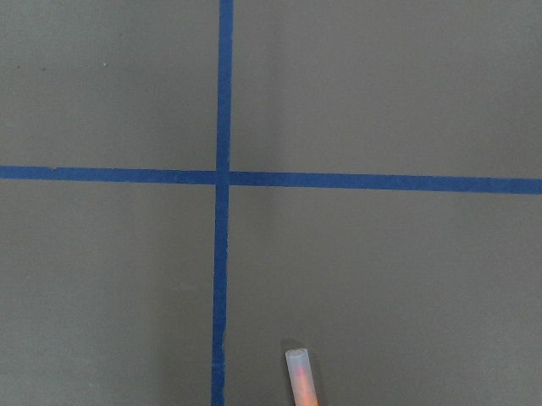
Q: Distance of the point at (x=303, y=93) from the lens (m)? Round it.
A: 0.28
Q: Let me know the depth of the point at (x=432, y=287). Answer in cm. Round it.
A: 27
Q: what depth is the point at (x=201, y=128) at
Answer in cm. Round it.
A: 29
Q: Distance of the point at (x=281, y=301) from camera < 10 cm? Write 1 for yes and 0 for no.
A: 0
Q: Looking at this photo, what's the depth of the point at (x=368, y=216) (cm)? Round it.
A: 27
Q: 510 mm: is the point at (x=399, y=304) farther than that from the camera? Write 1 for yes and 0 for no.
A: 0
